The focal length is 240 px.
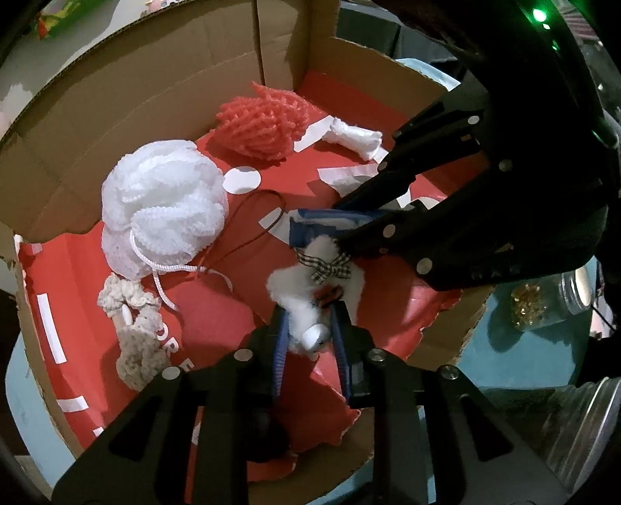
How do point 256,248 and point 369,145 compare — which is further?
point 369,145

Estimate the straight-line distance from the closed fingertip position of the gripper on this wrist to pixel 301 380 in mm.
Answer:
43

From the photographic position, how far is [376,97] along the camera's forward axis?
0.653 ft

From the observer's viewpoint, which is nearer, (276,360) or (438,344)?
(276,360)

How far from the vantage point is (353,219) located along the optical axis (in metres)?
0.143

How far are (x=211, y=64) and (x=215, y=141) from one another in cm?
7.7

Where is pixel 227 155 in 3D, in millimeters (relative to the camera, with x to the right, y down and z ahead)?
(-72, -82, 193)

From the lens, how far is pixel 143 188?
10.2cm

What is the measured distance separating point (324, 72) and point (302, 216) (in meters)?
0.192

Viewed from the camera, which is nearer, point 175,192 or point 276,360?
point 276,360

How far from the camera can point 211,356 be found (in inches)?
4.09

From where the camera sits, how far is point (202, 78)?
153 mm

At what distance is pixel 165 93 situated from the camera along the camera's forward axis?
13.9cm

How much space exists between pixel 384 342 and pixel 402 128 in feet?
0.444

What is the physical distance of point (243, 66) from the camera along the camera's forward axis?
0.171 metres

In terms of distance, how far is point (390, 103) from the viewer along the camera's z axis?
0.193m

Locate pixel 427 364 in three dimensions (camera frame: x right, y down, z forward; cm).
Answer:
(6.6, 6.4, 10.9)

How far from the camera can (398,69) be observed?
15.8 cm

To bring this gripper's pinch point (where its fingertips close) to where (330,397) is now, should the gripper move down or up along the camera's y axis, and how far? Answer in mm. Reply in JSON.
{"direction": "down", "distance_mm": 52}

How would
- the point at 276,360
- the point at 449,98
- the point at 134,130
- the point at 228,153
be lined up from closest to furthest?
the point at 276,360 < the point at 449,98 < the point at 134,130 < the point at 228,153

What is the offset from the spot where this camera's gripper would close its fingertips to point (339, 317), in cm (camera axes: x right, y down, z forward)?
(1.4, -0.4, -2.7)

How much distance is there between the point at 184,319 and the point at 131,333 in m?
0.037

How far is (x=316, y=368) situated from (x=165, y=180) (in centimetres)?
13.5

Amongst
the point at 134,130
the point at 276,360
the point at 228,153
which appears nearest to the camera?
the point at 276,360

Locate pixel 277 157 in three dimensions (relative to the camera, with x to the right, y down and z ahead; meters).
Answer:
(-0.026, -0.074, 0.186)

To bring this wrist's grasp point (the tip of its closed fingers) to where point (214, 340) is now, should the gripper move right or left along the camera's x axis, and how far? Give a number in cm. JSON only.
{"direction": "left", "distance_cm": 4.7}

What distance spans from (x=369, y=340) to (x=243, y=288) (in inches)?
3.47
